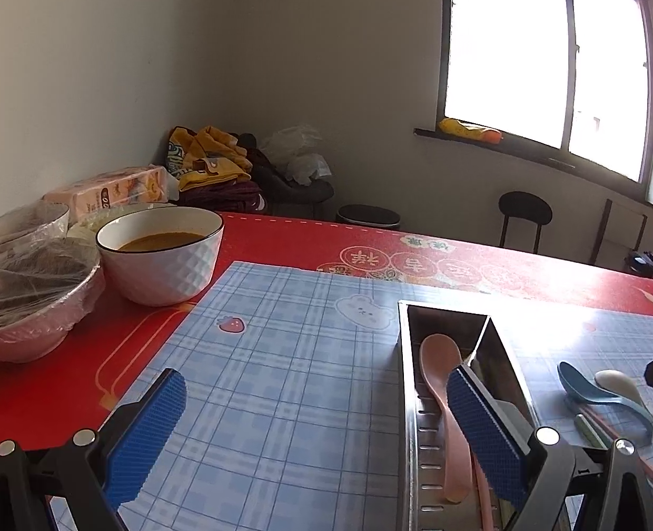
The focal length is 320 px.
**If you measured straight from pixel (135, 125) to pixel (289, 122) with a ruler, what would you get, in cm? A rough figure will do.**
It comes to 64 cm.

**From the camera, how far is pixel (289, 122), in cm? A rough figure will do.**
Roughly 116 cm.

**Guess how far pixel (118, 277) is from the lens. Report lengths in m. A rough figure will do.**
Roughly 0.27 m from the viewpoint.

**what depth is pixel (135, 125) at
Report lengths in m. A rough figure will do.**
It's about 0.66 m away.

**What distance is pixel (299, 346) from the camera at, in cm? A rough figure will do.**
Around 28 cm.

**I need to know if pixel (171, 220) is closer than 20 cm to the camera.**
No.

